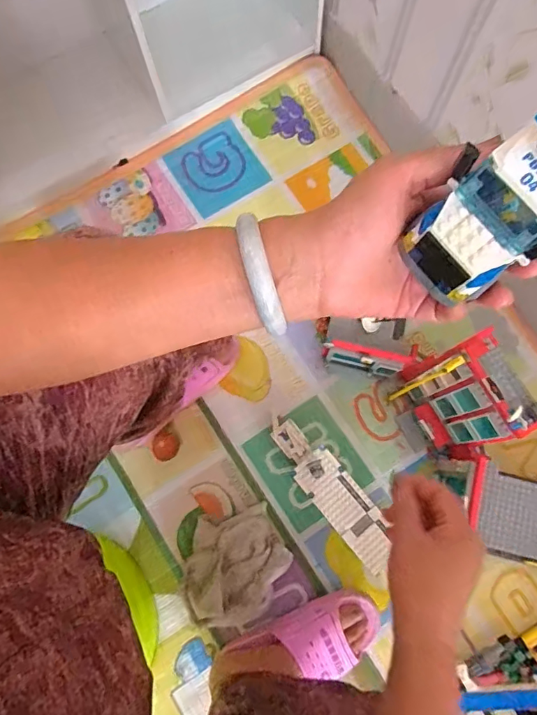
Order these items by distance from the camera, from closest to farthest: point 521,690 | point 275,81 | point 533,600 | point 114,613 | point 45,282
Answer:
point 45,282 → point 114,613 → point 521,690 → point 533,600 → point 275,81

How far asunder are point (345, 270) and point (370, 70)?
27.06 inches

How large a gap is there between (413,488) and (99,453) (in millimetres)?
272

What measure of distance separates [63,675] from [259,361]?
532 millimetres

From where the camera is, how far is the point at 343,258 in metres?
0.268

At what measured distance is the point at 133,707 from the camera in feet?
1.122

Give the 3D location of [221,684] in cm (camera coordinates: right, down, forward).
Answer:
(-6.0, 42.6, 63.9)

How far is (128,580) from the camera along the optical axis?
2.421 ft

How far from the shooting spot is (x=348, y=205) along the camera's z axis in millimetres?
261

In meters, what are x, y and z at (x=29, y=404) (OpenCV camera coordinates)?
(-0.168, 0.033, 0.351)

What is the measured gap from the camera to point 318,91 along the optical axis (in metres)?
0.857

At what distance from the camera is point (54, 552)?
1.133ft

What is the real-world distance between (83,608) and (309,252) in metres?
0.290

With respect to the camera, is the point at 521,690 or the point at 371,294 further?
the point at 521,690

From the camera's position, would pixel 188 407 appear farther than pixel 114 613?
Yes

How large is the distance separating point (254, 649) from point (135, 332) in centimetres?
56.7

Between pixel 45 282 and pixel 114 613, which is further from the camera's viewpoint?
pixel 114 613

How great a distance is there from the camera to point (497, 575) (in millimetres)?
719

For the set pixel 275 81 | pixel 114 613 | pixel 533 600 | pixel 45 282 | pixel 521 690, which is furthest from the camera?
pixel 275 81

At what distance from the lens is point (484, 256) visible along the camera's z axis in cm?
24.1

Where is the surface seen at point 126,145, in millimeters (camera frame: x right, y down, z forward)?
(-244, -366, 842)

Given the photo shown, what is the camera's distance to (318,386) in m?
0.782

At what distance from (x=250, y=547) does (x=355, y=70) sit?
0.792 m
